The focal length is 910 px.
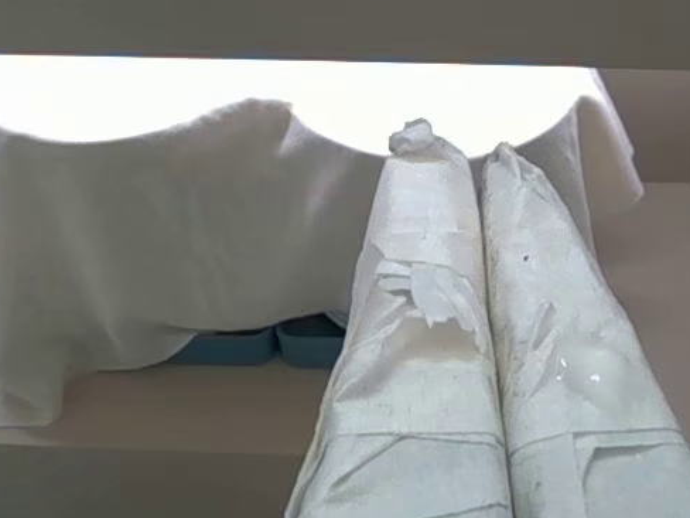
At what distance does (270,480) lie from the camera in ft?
2.617

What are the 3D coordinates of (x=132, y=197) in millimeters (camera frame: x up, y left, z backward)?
(46, 157, -694)

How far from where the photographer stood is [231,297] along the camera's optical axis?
747mm

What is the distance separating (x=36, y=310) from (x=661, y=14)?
1.786 ft

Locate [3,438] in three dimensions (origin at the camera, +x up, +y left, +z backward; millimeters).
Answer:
(-149, 285, -789)

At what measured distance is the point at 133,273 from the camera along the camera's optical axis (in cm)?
73.7

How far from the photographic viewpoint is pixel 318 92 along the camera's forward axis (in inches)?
26.33

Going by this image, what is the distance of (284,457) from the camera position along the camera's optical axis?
770 mm

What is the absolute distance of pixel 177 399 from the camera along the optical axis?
804 mm

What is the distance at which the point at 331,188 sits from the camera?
26.07 inches

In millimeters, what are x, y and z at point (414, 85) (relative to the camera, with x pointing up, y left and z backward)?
(128, -52, -674)

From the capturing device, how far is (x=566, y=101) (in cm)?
67.4

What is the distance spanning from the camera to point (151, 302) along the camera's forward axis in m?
0.755

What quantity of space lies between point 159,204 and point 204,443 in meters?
0.212
